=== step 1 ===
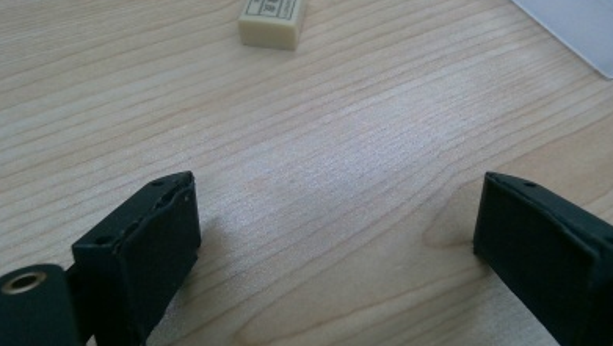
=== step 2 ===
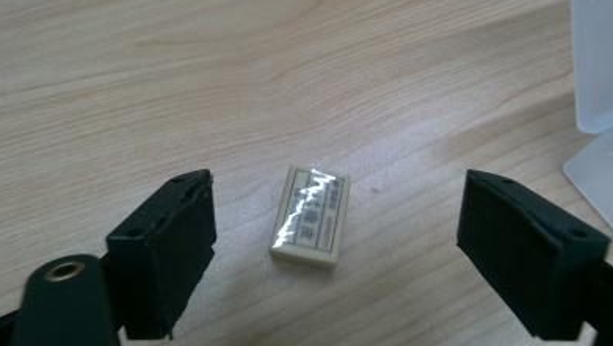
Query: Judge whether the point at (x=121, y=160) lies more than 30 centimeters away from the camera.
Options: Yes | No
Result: No
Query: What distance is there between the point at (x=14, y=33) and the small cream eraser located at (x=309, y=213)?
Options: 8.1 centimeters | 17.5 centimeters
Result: 17.5 centimeters
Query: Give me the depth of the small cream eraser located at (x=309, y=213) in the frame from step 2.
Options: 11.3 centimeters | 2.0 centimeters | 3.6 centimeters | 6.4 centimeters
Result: 11.3 centimeters
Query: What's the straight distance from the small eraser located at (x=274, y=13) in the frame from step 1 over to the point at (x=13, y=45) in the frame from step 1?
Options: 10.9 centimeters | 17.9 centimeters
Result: 10.9 centimeters
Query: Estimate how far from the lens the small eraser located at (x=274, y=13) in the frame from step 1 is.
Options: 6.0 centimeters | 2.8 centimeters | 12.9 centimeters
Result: 12.9 centimeters
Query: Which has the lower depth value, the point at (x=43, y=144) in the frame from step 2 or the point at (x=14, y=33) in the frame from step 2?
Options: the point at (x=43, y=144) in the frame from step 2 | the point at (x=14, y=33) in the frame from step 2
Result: the point at (x=43, y=144) in the frame from step 2
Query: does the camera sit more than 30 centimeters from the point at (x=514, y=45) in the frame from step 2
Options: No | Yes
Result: No
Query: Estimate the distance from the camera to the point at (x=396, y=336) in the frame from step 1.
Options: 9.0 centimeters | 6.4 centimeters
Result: 9.0 centimeters
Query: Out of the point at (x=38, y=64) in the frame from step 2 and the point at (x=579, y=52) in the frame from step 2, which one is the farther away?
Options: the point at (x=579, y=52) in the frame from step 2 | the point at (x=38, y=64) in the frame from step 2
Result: the point at (x=38, y=64) in the frame from step 2
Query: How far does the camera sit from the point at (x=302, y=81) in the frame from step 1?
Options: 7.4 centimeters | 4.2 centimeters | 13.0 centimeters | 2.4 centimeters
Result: 13.0 centimeters
